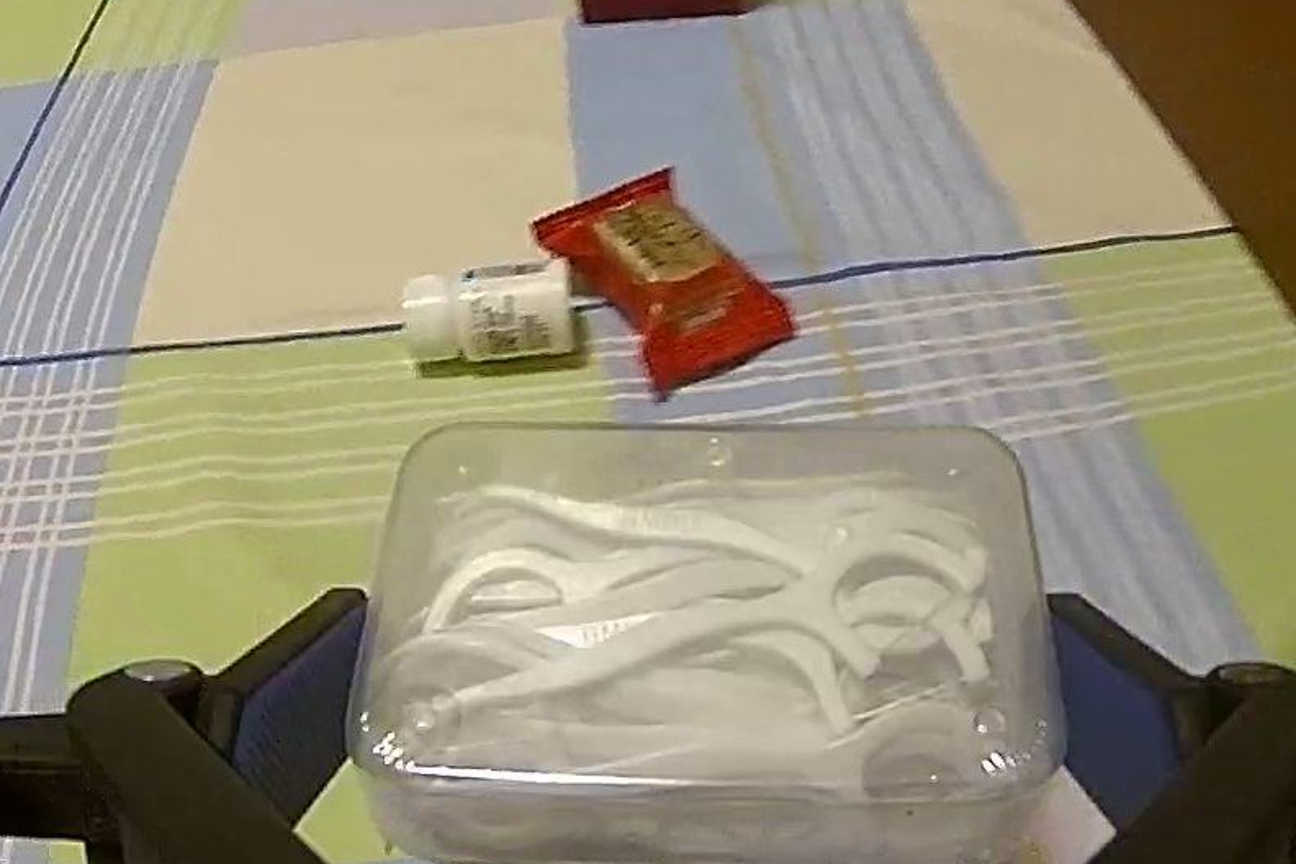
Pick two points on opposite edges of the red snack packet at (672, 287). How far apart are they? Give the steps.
Real span ≈ 6.5 cm
Opposite edges: (599, 195), (732, 363)
Span in the image = √((732 − 599)² + (363 − 195)²) = 214 px
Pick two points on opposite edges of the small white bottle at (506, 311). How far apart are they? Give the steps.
Real span ≈ 4.7 cm
Opposite edges: (403, 323), (571, 304)
Span in the image = √((571 − 403)² + (323 − 304)²) = 169 px
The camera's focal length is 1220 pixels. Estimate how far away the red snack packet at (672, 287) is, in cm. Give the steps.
Depth = focal length × real span / span in the image = 1220 × 6.5 / 214 = 37.1 cm
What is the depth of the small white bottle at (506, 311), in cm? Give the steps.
Depth = focal length × real span / span in the image = 1220 × 4.7 / 169 = 33.9 cm
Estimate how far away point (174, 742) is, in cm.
8.4
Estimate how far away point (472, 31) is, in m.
0.486
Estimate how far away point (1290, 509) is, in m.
0.310
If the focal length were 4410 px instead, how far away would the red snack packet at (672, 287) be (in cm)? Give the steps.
Depth = focal length × real span / span in the image = 4410 × 6.5 / 214 = 133.9 cm
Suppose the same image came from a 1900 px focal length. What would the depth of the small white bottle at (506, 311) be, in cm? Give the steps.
Depth = focal length × real span / span in the image = 1900 × 4.7 / 169 = 52.8 cm
